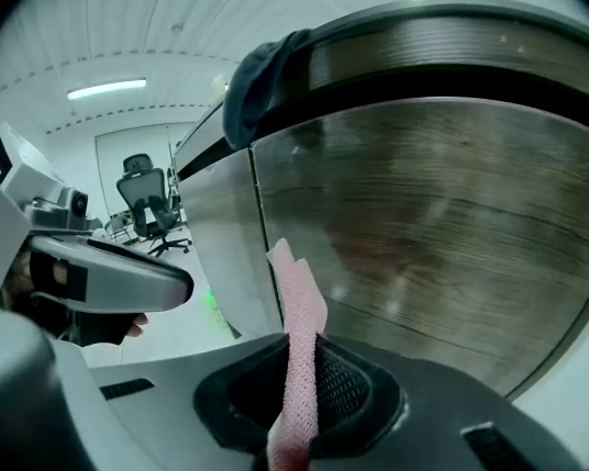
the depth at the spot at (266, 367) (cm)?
6.2 cm.
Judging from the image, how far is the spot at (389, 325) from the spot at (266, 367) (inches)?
5.9 in.
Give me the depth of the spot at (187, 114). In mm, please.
3377 mm.
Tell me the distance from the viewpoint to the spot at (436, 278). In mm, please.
107 mm.
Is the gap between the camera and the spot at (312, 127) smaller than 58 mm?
No.
